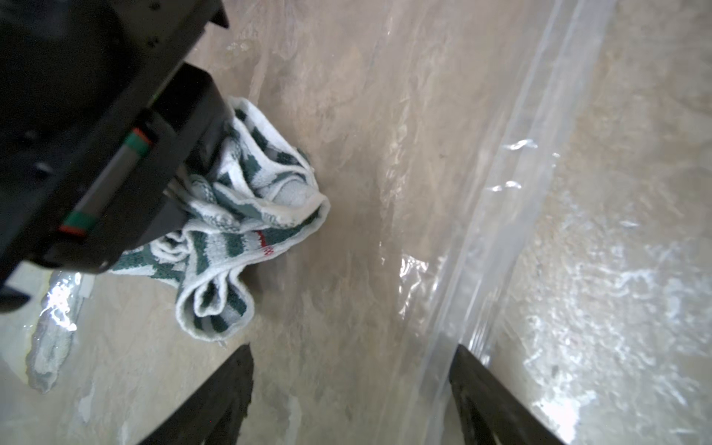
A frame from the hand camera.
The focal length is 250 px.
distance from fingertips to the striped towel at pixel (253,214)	2.8 inches.
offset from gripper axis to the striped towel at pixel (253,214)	Left 1.8 inches; up 1.5 inches.
